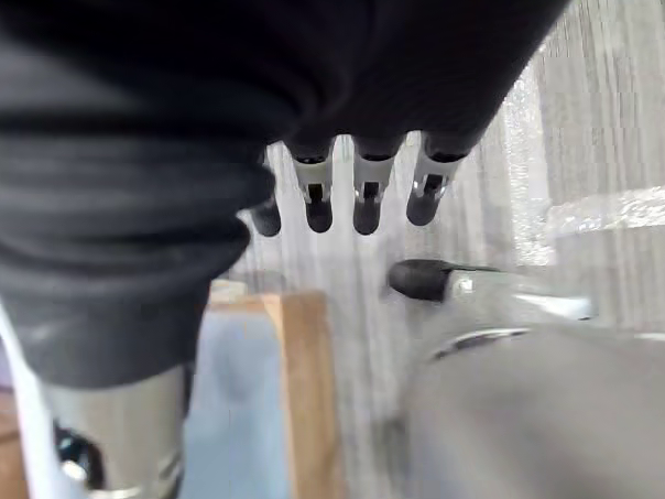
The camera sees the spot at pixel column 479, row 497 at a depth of 0.17 m.
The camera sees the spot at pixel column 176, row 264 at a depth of 0.06 m.
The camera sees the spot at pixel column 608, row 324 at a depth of 0.58 m.
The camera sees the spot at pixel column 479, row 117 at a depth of 0.10 m.
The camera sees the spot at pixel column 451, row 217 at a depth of 0.64 m.
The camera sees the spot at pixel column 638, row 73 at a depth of 0.56 m.
